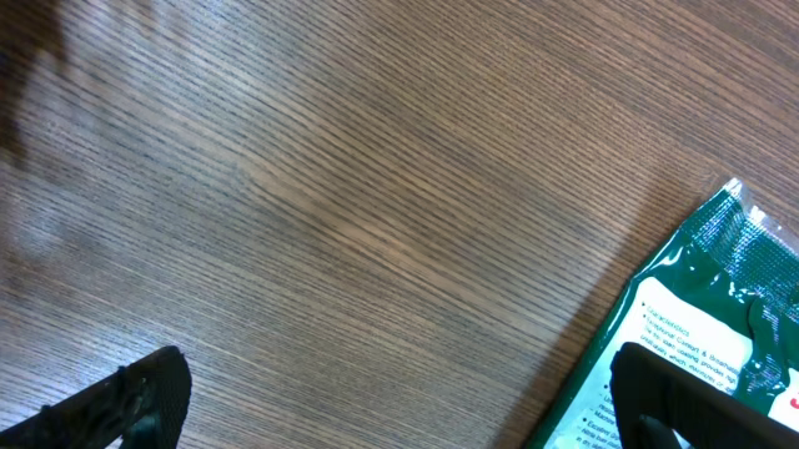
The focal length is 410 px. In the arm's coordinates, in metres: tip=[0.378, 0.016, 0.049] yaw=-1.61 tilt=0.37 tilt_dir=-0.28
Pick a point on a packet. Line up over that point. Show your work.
Packet: at (705, 307)
Where the gripper would land: (383, 298)
Gap right in the image ≈ 0.135 m
Gap up in the image ≈ -0.006 m
Image right, in the arm's axes = (cos(yaw), sin(yaw)) = (cos(-1.61), sin(-1.61)) = (-0.039, -0.999)
Image up, in the arm's axes = (-sin(yaw), cos(yaw)) = (0.999, -0.039)
Move = gap right × image right + gap up × image up = 0.135 × (-0.039, -0.999) + (-0.006) × (0.999, -0.039) = (-0.011, -0.135) m
Target = tip + move = (0.378, 0.016) + (-0.011, -0.135) = (0.367, -0.119) m
Distance to move = √((-0.011)² + (-0.135)²) = 0.135 m
Lined up already (within 0.02 m)? 0.135 ≥ 0.02, so no
